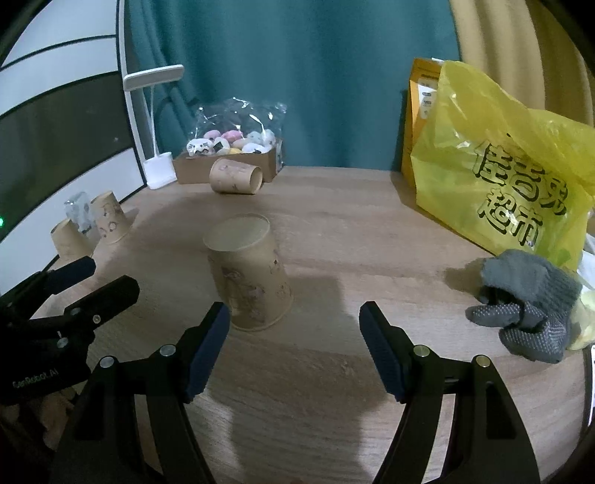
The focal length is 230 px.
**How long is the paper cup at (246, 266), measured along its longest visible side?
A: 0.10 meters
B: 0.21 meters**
A: 0.10 meters

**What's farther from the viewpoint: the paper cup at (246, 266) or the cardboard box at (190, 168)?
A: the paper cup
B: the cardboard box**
B: the cardboard box

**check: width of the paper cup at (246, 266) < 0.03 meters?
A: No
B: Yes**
A: No

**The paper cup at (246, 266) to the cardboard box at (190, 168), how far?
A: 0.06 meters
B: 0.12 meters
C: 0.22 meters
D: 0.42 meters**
D: 0.42 meters

